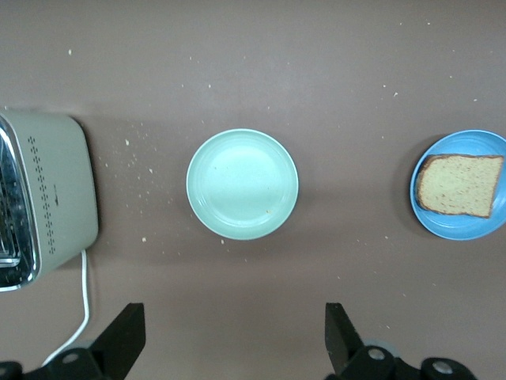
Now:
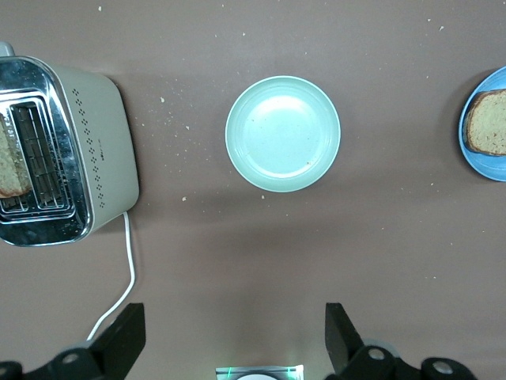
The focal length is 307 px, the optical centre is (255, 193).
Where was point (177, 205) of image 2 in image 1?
[136, 245]
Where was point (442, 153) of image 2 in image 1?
[396, 209]
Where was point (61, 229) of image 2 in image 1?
[4, 277]
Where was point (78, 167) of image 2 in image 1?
[27, 215]
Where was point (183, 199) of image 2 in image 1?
[143, 239]
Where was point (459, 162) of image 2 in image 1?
[412, 218]
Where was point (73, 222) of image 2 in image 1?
[17, 270]
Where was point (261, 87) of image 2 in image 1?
[223, 137]
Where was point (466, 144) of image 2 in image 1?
[417, 202]
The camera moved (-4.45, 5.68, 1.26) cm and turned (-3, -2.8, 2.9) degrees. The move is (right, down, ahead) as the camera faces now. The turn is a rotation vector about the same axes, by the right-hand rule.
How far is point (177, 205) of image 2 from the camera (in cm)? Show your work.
Same point in image 1: (136, 245)
Lens distortion: small
Corrected for the turn = (136, 245) rotated by (3, 2.8, -2.9) degrees = (156, 233)
Disparity in y = 233 − 205 = 28 px
Pixels from centre = 233 − 193 = 40 px
Depth = (focal length × move down − pixels from centre × move ahead) / disparity = (307 × 5.68 − 40 × 1.26) / 28 = (1743.76 − 50.4) / 28 = 1693.36 / 28 = 60.5 cm
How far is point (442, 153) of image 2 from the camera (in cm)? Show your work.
Same point in image 1: (396, 209)
Lens distortion: small
Corrected for the turn = (396, 209) rotated by (3, 2.8, -2.9) degrees = (415, 185)
Disparity in y = 185 − 153 = 32 px
Pixels from centre = 185 − 193 = -8 px
Depth = (focal length × move down − pixels from centre × move ahead) / disparity = (307 × 5.68 − (-8) × 1.26) / 32 = (1743.76 − (-10.08)) / 32 = 1753.84 / 32 = 54.8 cm
